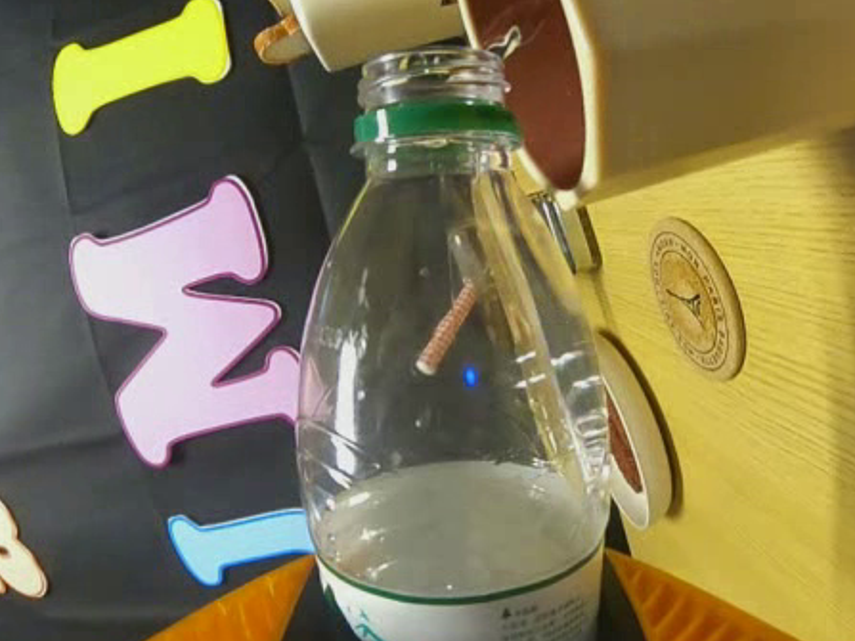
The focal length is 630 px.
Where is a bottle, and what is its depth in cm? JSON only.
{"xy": [454, 444], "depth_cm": 10.0}
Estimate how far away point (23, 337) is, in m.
0.730
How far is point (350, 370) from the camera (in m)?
0.101
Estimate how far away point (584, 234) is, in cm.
46.9
